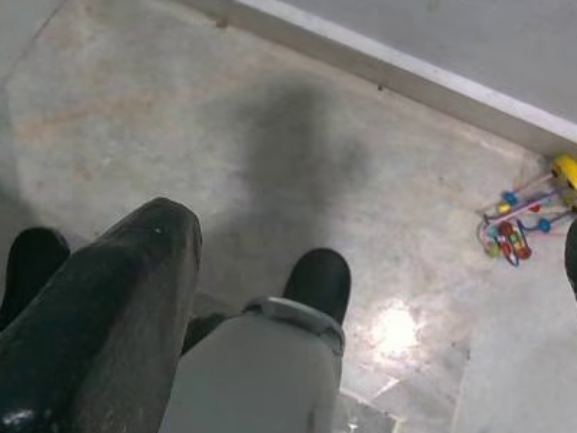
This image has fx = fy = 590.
(1) Straight-line distance, the colourful bead toy at pixel (535,215) to the spot at pixel (129,238)? [centimetres]
Solution: 61.1
